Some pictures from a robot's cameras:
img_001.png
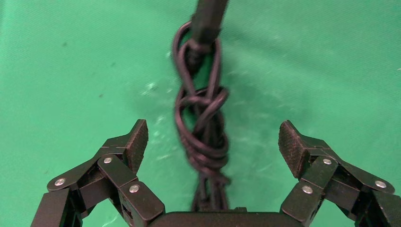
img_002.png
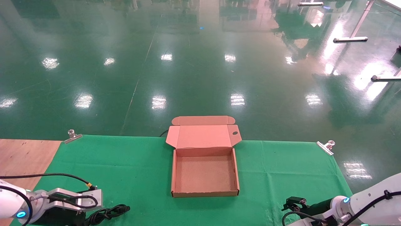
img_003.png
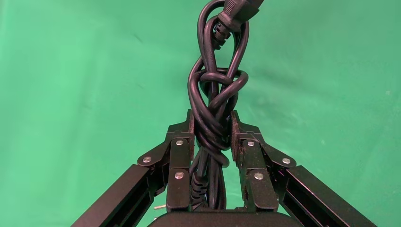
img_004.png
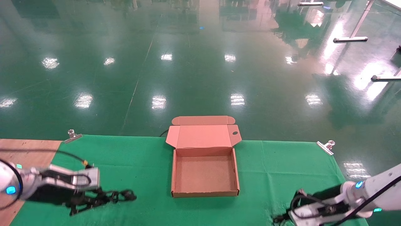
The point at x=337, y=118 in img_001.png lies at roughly 24.1 cm from the camera.
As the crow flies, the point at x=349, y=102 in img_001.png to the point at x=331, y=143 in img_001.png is 5.1 cm.
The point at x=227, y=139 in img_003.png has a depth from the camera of 14.7 cm.
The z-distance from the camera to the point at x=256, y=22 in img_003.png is 24.3 cm.
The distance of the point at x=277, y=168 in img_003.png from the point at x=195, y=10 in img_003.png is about 19.1 cm.
